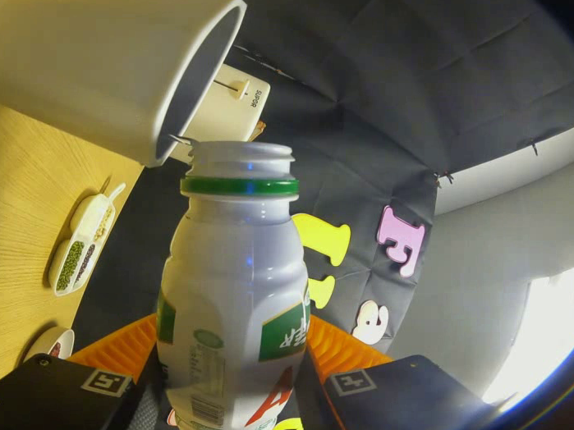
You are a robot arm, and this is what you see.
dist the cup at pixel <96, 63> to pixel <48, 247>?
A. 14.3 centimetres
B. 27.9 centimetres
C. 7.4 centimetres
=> B. 27.9 centimetres
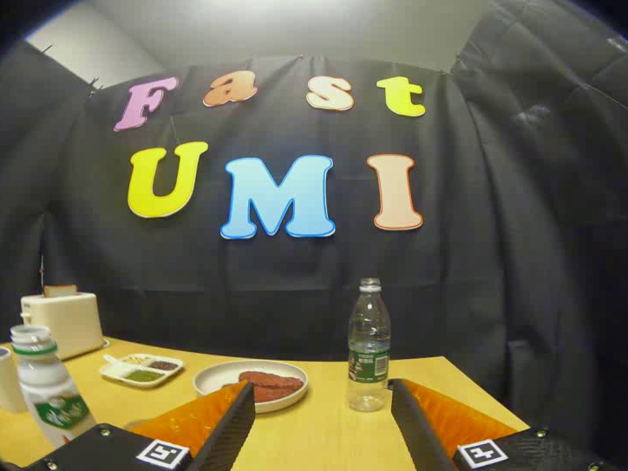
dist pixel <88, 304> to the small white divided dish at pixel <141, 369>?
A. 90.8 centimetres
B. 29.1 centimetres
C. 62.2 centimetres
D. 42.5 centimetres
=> B. 29.1 centimetres
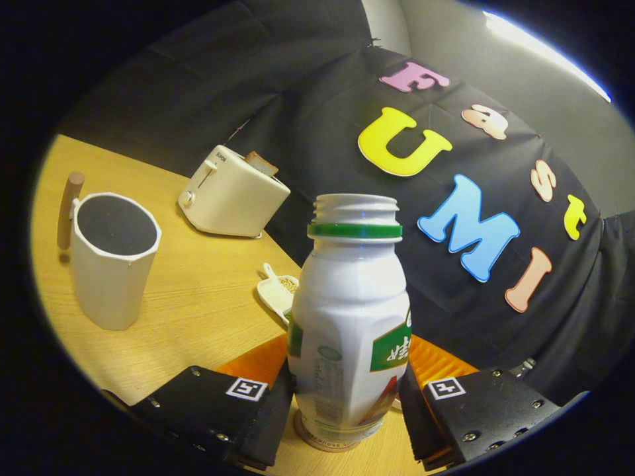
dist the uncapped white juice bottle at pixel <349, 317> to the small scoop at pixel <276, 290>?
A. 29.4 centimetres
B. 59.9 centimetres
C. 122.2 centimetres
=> A. 29.4 centimetres
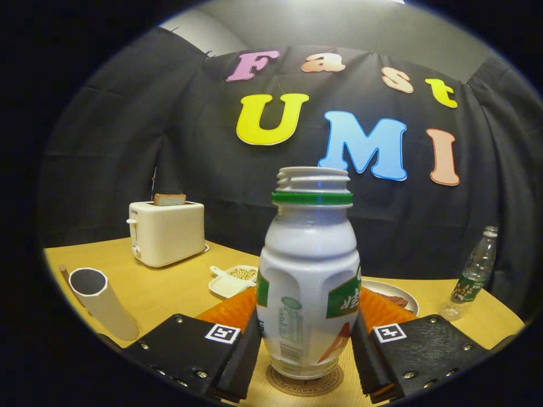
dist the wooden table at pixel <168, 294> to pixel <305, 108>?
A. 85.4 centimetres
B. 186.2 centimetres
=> A. 85.4 centimetres
